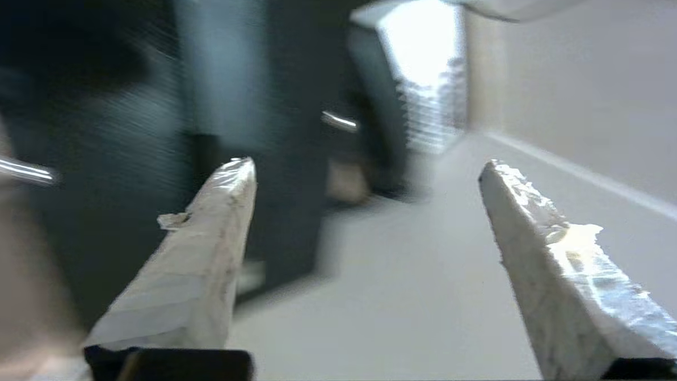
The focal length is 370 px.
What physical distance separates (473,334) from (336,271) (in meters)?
0.167

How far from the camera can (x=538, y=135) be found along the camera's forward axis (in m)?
0.444

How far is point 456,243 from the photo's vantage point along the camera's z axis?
417mm

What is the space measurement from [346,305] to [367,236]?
0.090 m

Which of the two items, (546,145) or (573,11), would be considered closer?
(573,11)

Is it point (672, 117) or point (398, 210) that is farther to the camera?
point (398, 210)

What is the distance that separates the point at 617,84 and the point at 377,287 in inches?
11.90

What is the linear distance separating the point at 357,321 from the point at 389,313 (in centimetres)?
3.5

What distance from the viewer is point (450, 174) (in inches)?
18.92

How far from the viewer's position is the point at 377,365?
0.372m

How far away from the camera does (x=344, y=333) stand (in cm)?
39.5

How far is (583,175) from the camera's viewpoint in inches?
16.81

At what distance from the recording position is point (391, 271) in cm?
41.9

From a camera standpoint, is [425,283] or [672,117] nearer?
[672,117]

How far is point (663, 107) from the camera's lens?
12.02 inches

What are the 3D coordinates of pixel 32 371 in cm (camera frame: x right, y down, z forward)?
(-29.3, 17.2, 34.5)

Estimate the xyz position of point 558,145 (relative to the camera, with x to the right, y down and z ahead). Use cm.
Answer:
(25.9, -5.3, 42.9)

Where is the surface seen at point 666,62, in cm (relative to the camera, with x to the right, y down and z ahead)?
(25.3, -9.9, 28.1)

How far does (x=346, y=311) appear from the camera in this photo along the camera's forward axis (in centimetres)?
40.8

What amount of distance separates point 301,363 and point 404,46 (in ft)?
1.130

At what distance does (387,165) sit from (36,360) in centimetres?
40.4
